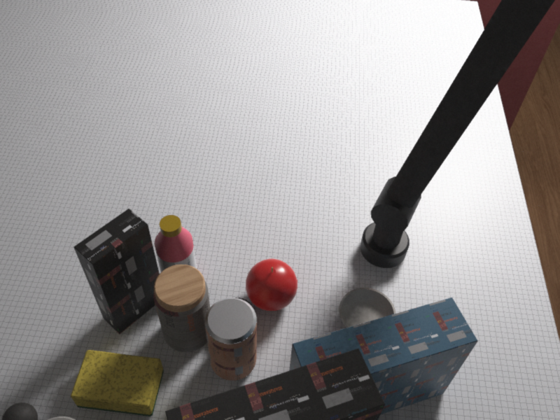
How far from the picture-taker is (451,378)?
757 millimetres

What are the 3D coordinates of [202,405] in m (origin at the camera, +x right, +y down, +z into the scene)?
(-0.068, 0.173, 0.505)

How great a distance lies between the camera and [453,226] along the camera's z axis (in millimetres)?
994

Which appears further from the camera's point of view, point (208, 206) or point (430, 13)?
point (430, 13)

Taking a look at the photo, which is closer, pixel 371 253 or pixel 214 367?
pixel 214 367

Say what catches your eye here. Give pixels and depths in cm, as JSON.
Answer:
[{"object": "bowl", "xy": [364, 306], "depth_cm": 88.1}, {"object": "bottle", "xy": [173, 243], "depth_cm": 80.7}, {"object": "sponge", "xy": [118, 383], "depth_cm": 75.7}, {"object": "can", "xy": [232, 338], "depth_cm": 71.2}]

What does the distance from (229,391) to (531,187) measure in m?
2.06

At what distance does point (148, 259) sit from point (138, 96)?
0.51m

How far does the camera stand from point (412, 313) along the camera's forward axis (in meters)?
0.69

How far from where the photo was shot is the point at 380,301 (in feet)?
2.89

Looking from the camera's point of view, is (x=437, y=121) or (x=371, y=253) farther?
(x=371, y=253)

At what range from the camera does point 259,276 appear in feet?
2.73

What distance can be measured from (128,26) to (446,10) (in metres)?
0.78

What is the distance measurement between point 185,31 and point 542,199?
1.58 m

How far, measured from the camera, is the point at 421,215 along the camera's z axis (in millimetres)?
1007

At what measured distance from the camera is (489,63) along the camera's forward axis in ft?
2.01

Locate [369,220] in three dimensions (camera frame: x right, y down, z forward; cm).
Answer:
(15.7, 1.9, 99.5)

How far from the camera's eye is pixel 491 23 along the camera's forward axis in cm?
59.4
